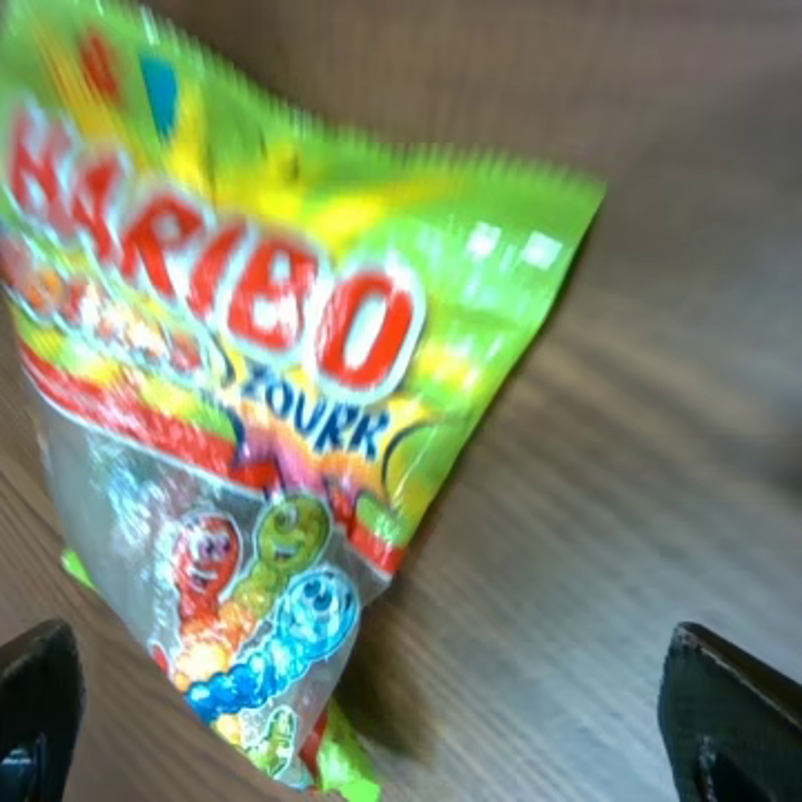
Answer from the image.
What's the along-axis gap between the gripper tips and the candy bag at [281, 279], in centimetres? Digits only. 6.7
Would lining up on the candy bag at [281, 279] mean heading right? (Y/N) N.
